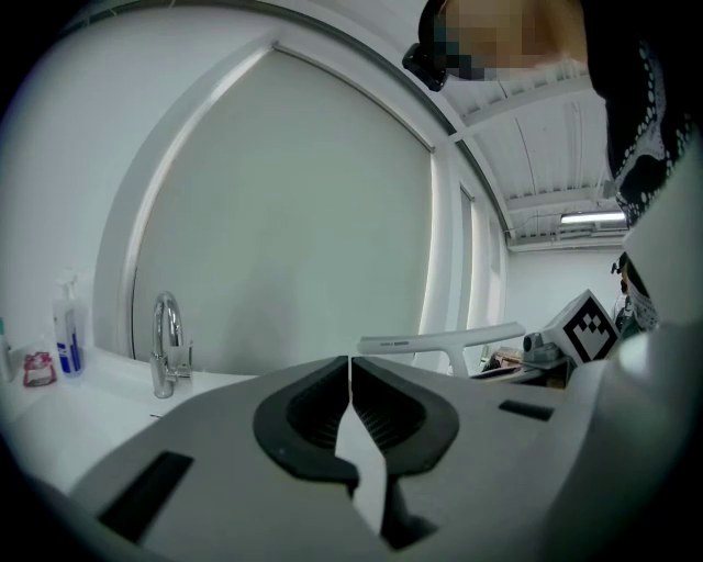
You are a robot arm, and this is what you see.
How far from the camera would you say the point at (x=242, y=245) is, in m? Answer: Approx. 0.555 meters.
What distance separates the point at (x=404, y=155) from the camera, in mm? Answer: Approx. 1087 millimeters.
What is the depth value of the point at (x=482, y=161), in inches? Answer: Approx. 54.1 inches.
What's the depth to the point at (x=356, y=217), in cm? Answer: Approx. 83.2 centimeters.
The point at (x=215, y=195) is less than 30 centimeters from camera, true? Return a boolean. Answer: False
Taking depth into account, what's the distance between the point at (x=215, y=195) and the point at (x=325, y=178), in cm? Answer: Approx. 49.8 centimeters.
